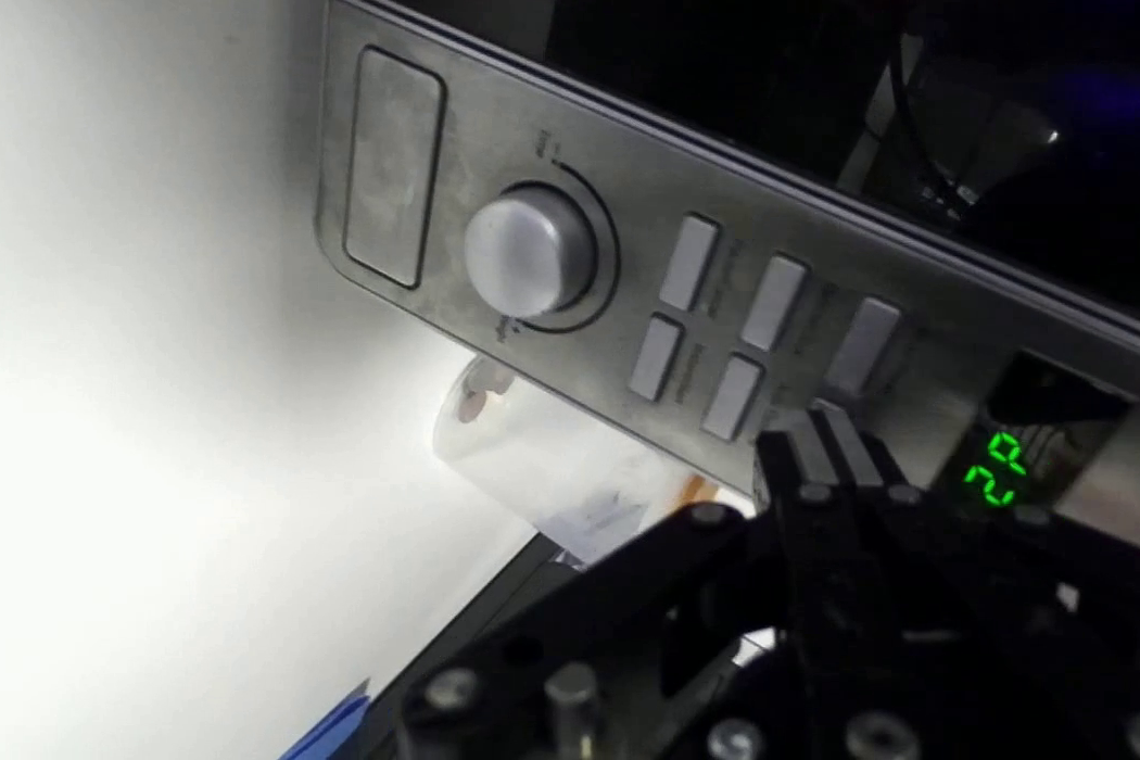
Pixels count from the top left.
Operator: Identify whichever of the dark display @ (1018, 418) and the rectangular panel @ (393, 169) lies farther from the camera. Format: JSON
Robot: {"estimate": "rectangular panel"}
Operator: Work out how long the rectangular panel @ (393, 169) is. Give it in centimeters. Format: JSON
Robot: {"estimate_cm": 6.4}
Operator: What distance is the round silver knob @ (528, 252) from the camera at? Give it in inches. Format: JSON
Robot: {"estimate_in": 7.8}
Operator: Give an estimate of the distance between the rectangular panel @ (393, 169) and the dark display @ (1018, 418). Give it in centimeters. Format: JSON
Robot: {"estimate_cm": 17.5}
